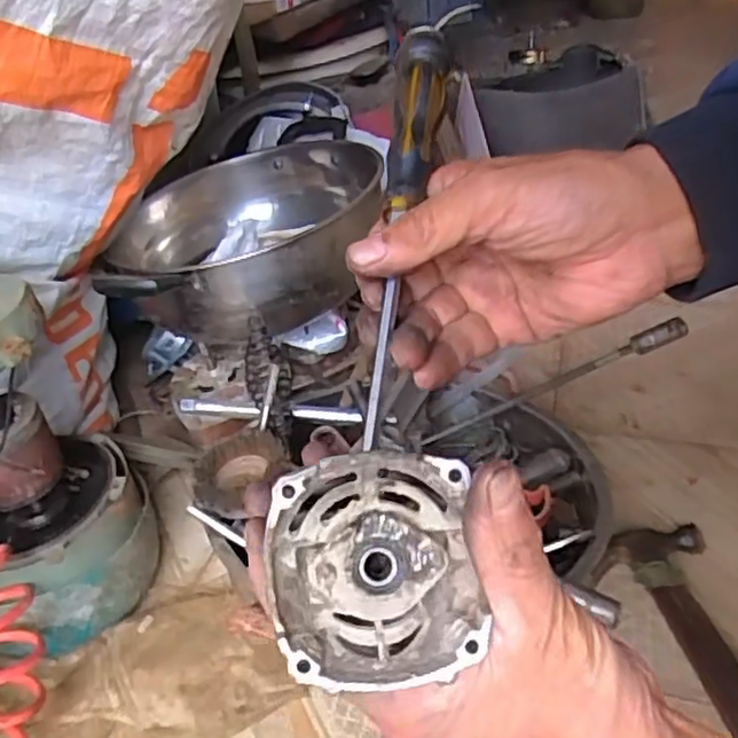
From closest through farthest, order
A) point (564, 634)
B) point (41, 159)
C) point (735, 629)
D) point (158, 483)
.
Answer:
point (564, 634) → point (41, 159) → point (735, 629) → point (158, 483)

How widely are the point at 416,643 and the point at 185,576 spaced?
517mm

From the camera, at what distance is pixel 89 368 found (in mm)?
815

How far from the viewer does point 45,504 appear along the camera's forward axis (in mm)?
658

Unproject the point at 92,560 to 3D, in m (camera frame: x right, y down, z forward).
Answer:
(-0.237, 0.161, 0.628)

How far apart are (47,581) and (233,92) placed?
1.062 m

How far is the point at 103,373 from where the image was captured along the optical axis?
86.7 centimetres

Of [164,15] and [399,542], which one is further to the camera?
[164,15]

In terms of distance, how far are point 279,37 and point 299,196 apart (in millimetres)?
465

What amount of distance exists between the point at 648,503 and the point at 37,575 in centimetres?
56.9

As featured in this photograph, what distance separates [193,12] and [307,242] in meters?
0.249

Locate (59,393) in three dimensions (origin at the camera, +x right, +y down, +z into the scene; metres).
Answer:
(-0.330, 0.025, 0.768)

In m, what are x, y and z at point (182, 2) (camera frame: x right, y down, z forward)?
(-0.139, -0.272, 0.524)

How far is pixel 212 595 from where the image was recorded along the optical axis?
69.4 centimetres

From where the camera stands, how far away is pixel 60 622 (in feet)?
2.074

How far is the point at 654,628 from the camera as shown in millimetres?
669

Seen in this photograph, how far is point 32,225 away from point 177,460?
284 mm

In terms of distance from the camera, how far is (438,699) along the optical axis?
0.864ft

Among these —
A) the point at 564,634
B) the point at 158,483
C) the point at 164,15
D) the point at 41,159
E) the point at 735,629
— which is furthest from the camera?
the point at 158,483

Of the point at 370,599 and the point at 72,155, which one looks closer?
the point at 370,599

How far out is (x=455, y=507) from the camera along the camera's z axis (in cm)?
26.5

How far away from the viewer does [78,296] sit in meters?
0.804

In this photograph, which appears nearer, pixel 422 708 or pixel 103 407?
pixel 422 708
